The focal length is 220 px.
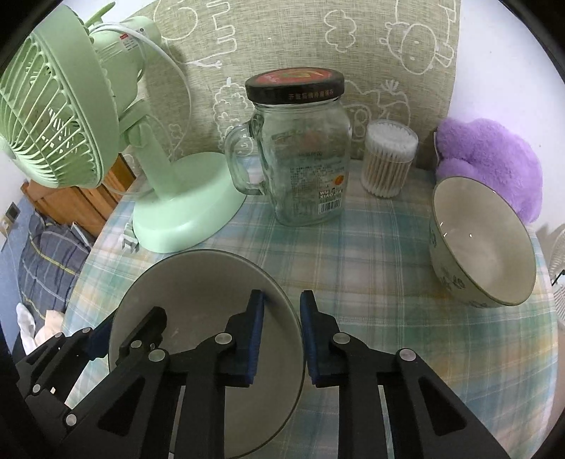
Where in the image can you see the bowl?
(480,244)

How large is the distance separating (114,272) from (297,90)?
0.278 metres

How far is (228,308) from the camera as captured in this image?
0.132 meters

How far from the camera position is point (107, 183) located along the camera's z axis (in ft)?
1.147

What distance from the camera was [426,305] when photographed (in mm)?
156

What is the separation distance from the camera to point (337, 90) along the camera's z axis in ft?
0.374

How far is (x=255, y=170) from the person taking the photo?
0.283 meters

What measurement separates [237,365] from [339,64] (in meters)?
0.281

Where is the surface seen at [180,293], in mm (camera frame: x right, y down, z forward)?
(-68, 35, 134)

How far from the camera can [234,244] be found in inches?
8.58

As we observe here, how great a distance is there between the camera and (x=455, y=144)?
0.173 metres

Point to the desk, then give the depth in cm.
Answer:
(371, 254), 19.2 cm

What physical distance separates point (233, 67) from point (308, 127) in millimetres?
170

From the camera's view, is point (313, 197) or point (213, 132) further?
point (213, 132)

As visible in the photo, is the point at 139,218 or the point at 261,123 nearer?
the point at 261,123

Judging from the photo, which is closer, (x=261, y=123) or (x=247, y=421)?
(x=247, y=421)

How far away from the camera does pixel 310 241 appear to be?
20.9 cm

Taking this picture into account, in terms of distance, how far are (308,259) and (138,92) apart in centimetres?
34.5

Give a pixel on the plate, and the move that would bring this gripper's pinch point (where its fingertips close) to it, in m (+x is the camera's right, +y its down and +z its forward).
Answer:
(198, 300), offset (-0.057, 0.004, 0.007)

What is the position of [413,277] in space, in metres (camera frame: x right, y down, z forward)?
(0.122, 0.034, 0.172)
